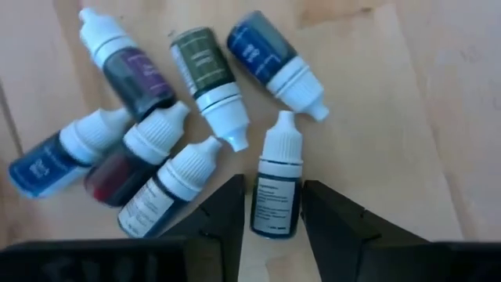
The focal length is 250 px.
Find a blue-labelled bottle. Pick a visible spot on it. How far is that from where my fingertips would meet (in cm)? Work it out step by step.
Where the fingertips would meet: at (276, 188), depth: about 11.0 cm
Blue-labelled bottle: at (260, 47), depth: about 9.2 cm
Ahead = object depth - fingertip depth = 9.2 - 11.0 = -1.8 cm
Right of the fingertips: about -0.7 cm
Down from the fingertips: about -5.4 cm
Total distance = sqrt(ahead^2 + right^2 + down^2) = sqrt((-1.8)^2 + (-0.7)^2 + (-5.4)^2) = 5.7 cm
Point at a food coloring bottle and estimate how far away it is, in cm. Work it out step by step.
Location: (174, 186)
Edge pixels: (157, 173), (188, 202)
Size in the image = sqrt((188 - 157)^2 + (202 - 173)^2) = 42 px
Physical size: about 1.6 cm
Distance = focal length * physical size / size in the image = 250 * 1.6 / 42 = 9.5 cm
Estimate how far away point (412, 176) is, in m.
0.113
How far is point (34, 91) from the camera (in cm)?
11.3
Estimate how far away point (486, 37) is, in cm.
11.3
